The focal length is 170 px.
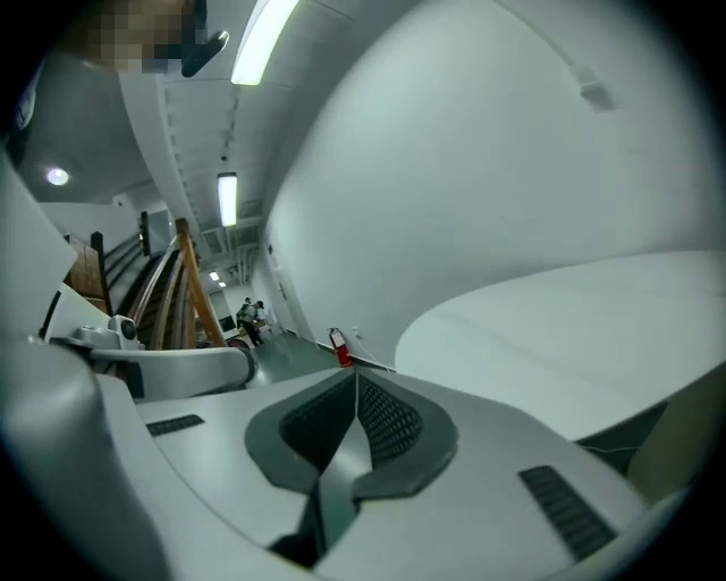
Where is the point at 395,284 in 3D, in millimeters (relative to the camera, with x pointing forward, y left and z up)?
(983, -192, 11)

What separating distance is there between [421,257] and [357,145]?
29.08 inches

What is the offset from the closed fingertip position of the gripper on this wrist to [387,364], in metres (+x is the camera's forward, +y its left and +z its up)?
(1.194, -0.209, -0.582)

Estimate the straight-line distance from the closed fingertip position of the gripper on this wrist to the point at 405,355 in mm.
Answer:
252

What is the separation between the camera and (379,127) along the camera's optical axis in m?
0.688

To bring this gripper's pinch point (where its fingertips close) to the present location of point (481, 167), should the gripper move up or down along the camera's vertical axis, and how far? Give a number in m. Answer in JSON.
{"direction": "up", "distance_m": 0.482}

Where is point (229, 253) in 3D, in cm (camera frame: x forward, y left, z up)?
(326.7, 299.3, 73.4)

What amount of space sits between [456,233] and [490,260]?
174mm

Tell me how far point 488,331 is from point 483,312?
0.092 meters

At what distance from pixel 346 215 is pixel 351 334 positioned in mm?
1039

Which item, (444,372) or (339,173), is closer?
(444,372)

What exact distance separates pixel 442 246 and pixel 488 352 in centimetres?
56.6

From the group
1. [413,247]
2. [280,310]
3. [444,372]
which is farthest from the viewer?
[280,310]

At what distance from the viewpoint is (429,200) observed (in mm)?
672

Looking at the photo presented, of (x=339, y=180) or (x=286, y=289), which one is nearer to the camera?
(x=339, y=180)

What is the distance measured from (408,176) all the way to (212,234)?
3.187m

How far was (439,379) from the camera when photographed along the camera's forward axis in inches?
8.94

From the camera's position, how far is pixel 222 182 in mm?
1244

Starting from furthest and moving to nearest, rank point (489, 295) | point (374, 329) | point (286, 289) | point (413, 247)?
1. point (286, 289)
2. point (374, 329)
3. point (413, 247)
4. point (489, 295)

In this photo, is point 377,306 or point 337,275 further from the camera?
point 337,275

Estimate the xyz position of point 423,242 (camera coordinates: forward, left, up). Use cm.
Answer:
(76.4, -28.8, 20.6)

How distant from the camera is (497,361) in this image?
0.674ft

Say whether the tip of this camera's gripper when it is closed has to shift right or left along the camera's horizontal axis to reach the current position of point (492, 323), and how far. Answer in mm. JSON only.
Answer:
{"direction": "right", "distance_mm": 275}

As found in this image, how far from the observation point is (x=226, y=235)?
249.1 cm

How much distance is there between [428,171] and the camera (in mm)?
624

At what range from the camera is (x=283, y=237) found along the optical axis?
6.890ft

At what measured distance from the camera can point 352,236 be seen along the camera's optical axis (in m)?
1.120
